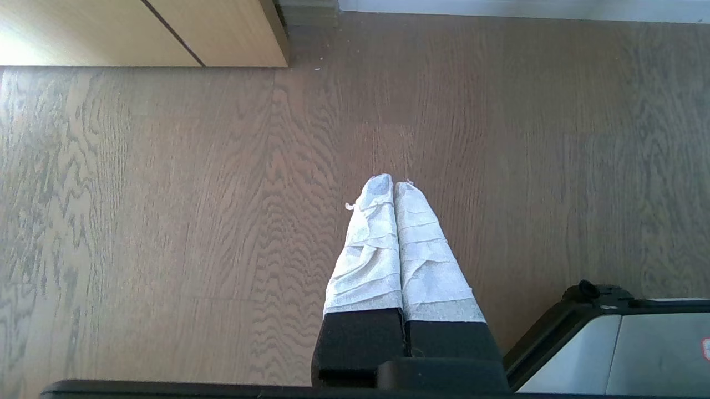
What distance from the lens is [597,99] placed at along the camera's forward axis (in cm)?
68.0

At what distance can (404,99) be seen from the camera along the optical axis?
27.21 inches

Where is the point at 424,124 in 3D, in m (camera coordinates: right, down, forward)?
(0.130, -0.151, 0.683)

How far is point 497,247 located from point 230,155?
523 mm

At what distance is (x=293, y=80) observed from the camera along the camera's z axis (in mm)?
699

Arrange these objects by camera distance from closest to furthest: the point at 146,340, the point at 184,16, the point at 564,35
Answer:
the point at 184,16, the point at 146,340, the point at 564,35

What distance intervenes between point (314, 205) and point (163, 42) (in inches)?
14.88

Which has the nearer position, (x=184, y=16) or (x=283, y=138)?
(x=184, y=16)

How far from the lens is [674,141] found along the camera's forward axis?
0.66 metres

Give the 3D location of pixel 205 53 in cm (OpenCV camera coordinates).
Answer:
(-26.8, -26.9, 63.8)

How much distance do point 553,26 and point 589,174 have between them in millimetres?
301

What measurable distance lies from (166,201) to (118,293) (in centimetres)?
18.6

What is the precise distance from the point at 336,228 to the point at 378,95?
26.9 centimetres

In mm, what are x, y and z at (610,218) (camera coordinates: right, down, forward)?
(467, 26, 650)

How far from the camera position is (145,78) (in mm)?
701

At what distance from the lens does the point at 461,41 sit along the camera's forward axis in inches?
27.72

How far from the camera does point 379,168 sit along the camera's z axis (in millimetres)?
667

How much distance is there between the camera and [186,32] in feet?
1.88

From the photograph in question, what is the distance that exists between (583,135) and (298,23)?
23.27 inches

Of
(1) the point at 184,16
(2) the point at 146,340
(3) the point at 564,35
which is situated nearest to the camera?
(1) the point at 184,16

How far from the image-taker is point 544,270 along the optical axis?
0.64 meters

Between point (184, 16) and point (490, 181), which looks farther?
point (490, 181)
